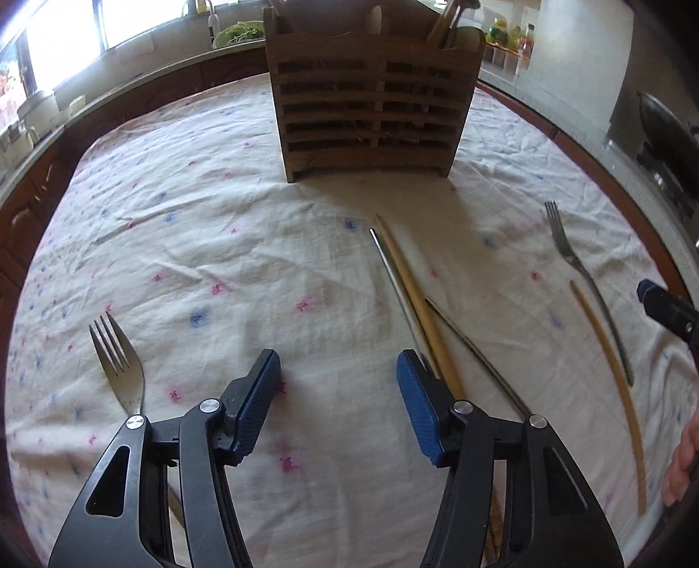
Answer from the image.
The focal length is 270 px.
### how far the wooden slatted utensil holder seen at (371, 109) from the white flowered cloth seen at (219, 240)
0.137 metres.

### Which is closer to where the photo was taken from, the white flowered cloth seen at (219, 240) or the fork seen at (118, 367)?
The fork.

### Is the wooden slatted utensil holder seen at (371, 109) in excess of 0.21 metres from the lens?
No.

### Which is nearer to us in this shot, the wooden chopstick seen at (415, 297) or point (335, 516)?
Point (335, 516).

